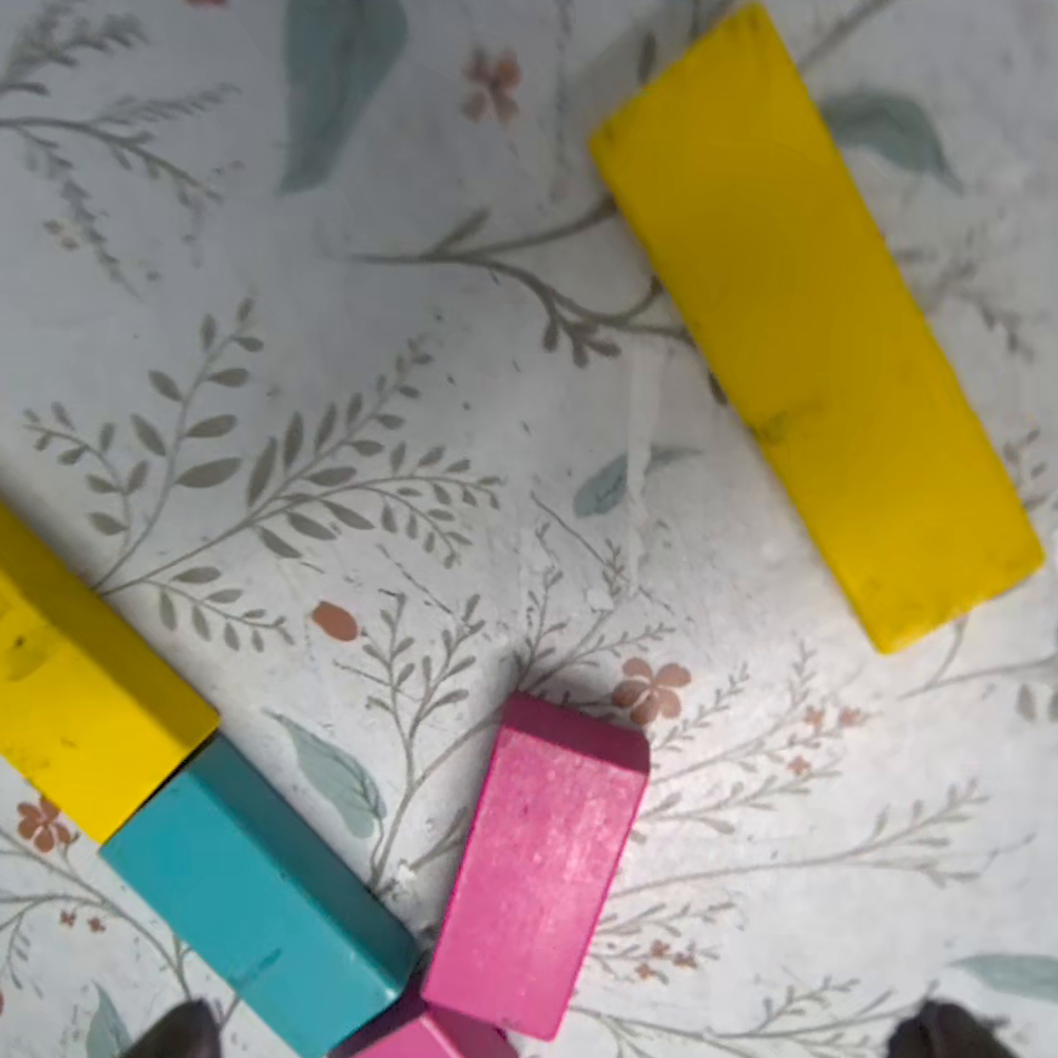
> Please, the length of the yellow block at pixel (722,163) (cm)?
8.9cm
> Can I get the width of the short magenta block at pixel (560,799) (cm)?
2.7cm
